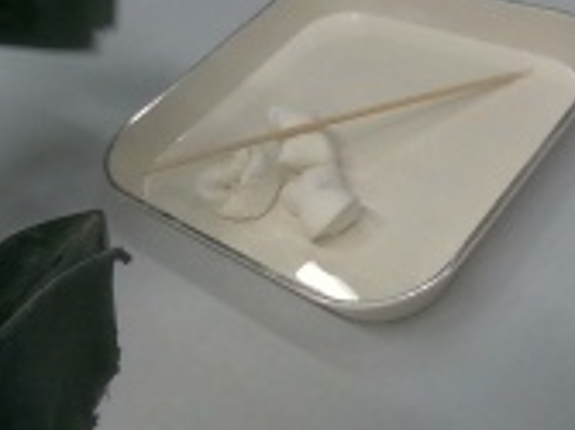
the surface at column 94, row 87 camera depth (m): 0.36
the surface at column 318, row 43 camera depth (m): 0.33
the surface at column 549, row 101 camera depth (m): 0.27
